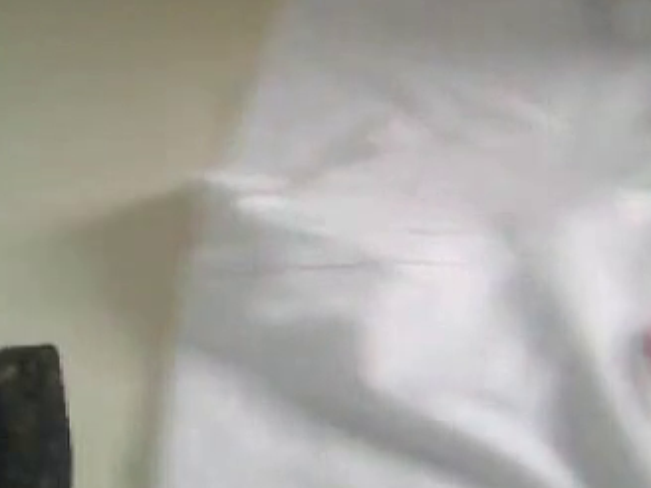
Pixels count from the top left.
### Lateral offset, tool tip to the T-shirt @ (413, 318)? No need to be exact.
left: 14 millimeters

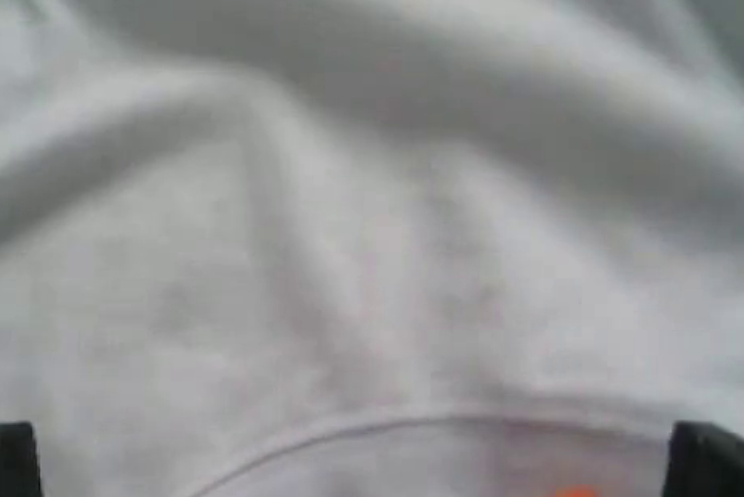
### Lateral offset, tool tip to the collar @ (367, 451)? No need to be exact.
right: 2 millimeters

